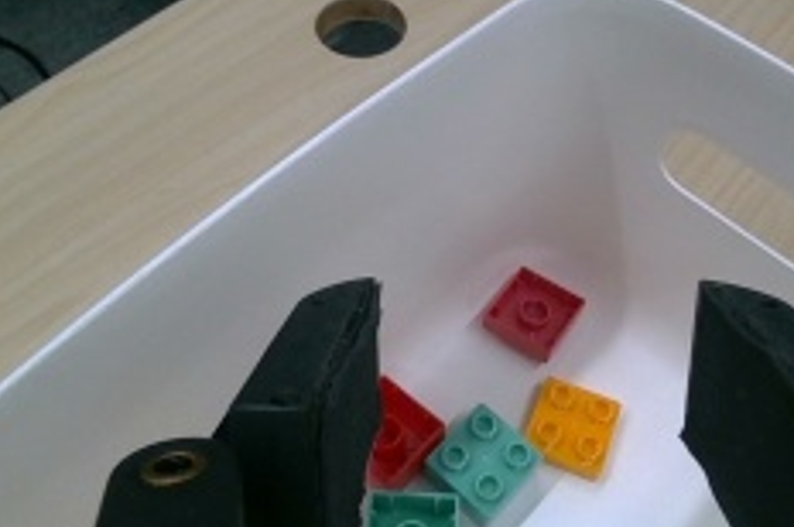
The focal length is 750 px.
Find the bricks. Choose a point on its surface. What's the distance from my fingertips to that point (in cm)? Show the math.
Where the fingertips would meet: pixel (538, 354), depth: about 11.4 cm
Bricks: pixel (487, 463), depth: about 27.1 cm
Forward = object depth - fingertip depth = 27.1 - 11.4 = 15.7 cm
Right of the fingertips: about -0.5 cm
Down from the fingertips: about 5.0 cm
Distance = sqrt(forward^2 + right^2 + down^2) = sqrt(15.7^2 + (-0.5)^2 + 5.0^2) = 16.5 cm
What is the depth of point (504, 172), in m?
0.262
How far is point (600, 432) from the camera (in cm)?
29.0
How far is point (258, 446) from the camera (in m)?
0.073
